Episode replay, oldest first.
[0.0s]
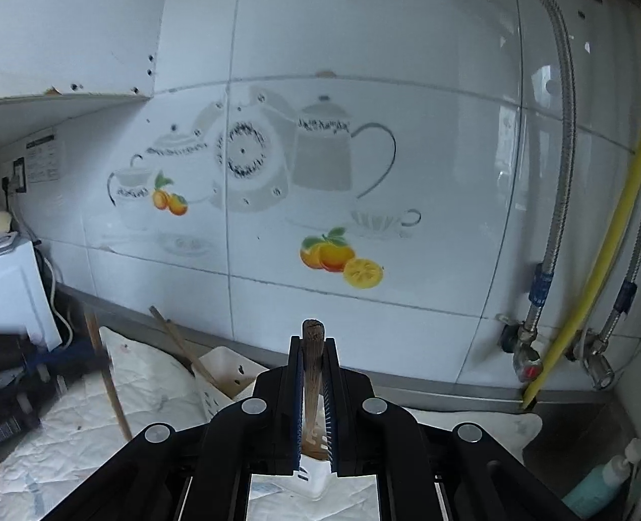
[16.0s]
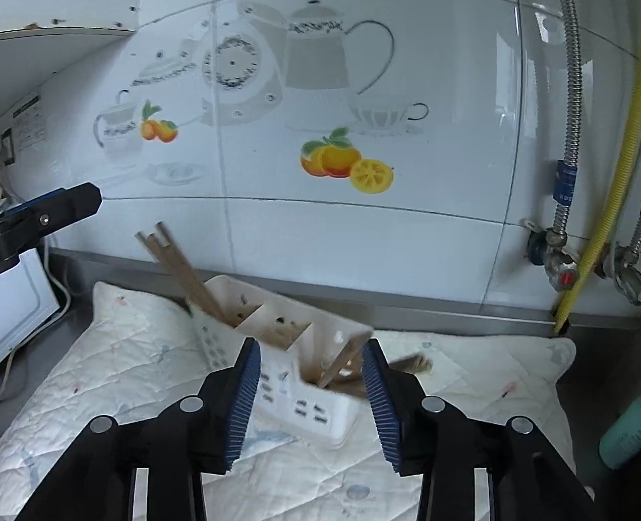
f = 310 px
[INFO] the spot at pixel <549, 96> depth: 22.4 cm.
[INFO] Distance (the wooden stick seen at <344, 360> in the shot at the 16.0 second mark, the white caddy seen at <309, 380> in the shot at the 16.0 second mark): 3.8 cm.
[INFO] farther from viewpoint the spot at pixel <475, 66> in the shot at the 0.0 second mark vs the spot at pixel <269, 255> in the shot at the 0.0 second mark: The spot at pixel <269, 255> in the shot at the 0.0 second mark.
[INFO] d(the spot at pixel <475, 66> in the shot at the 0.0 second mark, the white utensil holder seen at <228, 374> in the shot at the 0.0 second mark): 47.6 cm.
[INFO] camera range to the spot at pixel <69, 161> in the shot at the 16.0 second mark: 39.4 cm.
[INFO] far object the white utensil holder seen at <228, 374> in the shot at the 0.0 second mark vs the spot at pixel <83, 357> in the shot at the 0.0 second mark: The white utensil holder seen at <228, 374> in the shot at the 0.0 second mark.
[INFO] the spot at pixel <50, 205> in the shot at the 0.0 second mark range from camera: 46.4 cm.
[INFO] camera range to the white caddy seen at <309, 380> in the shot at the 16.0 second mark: 27.3 cm.
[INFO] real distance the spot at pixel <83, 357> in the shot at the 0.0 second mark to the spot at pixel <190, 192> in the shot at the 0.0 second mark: 27.7 cm.
